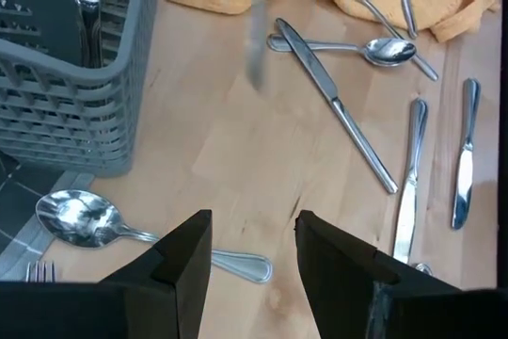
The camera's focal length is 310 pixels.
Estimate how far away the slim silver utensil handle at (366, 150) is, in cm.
31.6
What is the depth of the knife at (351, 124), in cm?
33.2
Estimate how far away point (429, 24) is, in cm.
40.2
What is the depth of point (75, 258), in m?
0.217
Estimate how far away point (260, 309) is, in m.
0.238
